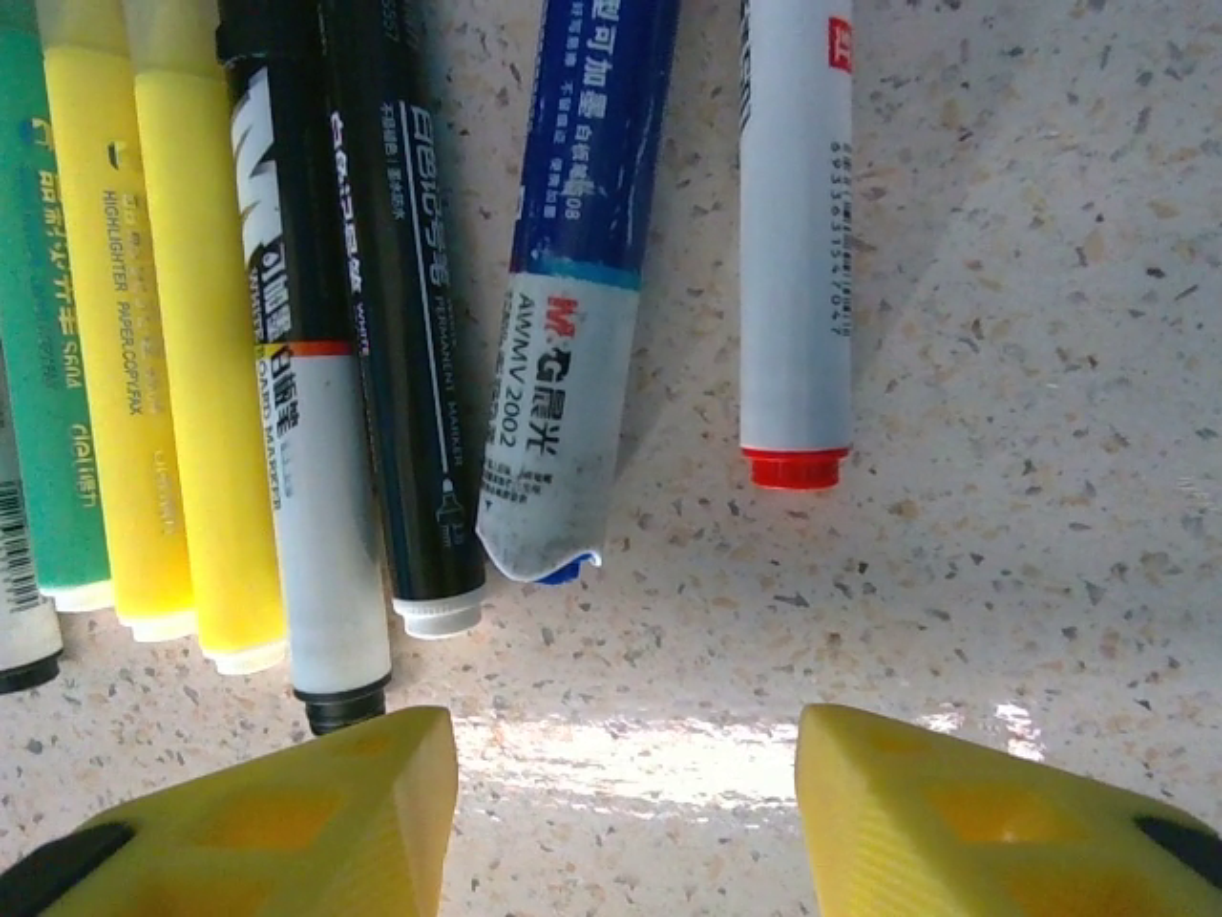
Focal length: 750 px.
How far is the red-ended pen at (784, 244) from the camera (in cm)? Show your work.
True size ≈ 1.4 cm
Edge pixels: (741, 244), (848, 244)
Size in the image = 848 − 741 = 107 px
Distance from the camera = focal length × true size / size in the image = 750 × 1.4 / 107 = 9.8 cm
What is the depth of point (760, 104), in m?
0.099
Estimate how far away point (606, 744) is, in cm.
13.1
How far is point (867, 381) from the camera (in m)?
0.114
